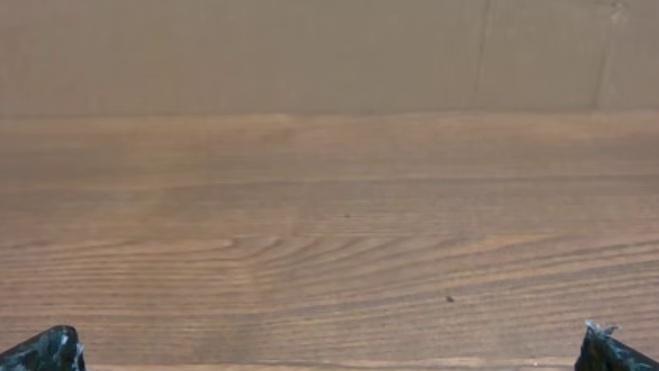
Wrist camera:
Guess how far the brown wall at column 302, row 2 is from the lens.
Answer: about 56.5 cm
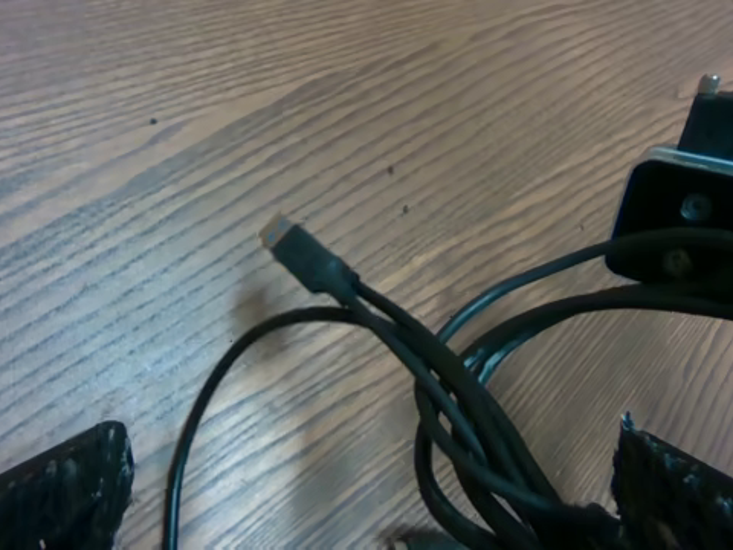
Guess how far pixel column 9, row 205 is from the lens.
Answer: about 20.5 cm
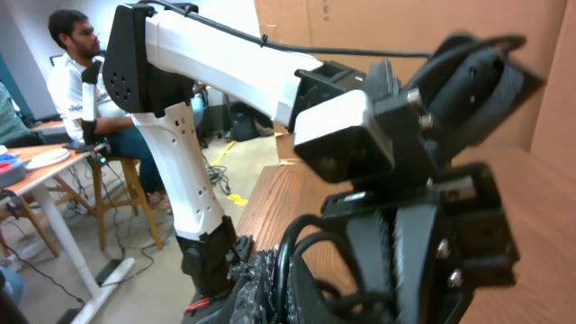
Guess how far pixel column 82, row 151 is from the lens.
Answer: about 165.1 cm
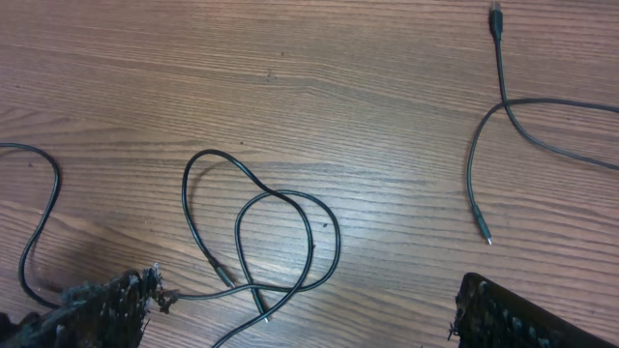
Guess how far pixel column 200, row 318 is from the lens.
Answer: about 32.8 cm
